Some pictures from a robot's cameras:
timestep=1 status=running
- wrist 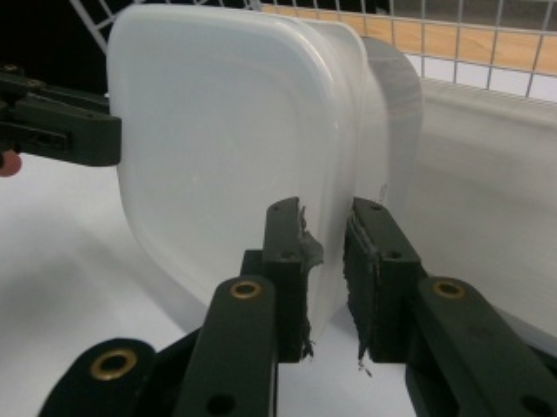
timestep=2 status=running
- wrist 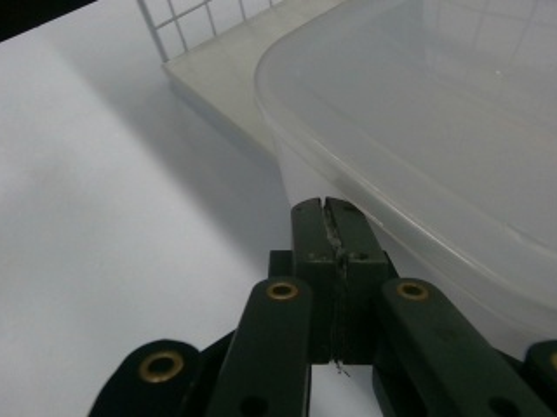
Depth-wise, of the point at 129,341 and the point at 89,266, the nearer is the point at 129,341.
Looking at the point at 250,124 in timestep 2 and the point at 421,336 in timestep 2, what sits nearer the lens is the point at 421,336 in timestep 2.
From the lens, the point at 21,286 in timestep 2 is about 18.3 centimetres away.
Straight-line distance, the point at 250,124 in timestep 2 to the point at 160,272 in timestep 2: 8.7 centimetres.
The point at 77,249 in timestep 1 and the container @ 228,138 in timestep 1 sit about 21.7 centimetres from each other.
